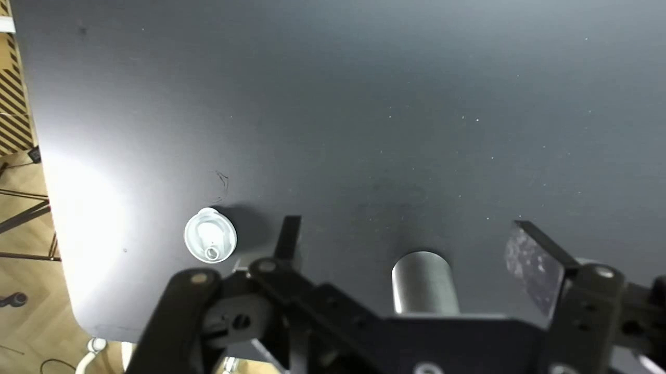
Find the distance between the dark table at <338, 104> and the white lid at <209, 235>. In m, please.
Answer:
0.299 meters.
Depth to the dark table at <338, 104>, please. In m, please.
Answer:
0.551 meters.
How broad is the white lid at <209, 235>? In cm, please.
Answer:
8.9 centimeters.
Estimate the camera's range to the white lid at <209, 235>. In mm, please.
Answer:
626 millimeters.
